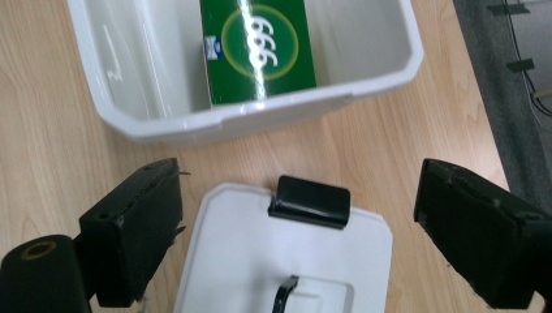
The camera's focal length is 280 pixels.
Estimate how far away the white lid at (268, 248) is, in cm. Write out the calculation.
Physical span ≈ 17.6 cm
Opposite edges: (190, 248), (391, 248)
Span in the image = 391 - 190 = 201 px
Distance = focal length · physical span / span in the image = 280 · 17.6 / 201 = 24.5 cm
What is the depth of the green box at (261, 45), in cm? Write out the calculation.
Physical span ≈ 7.4 cm
Opposite edges: (204, 53), (309, 39)
Span in the image = √((309 - 204)² + (53 - 39)²) = 106 px
Distance = focal length · physical span / span in the image = 280 · 7.4 / 106 = 19.5 cm
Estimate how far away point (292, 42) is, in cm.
19.8
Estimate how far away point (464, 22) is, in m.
1.129
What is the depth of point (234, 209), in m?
0.232
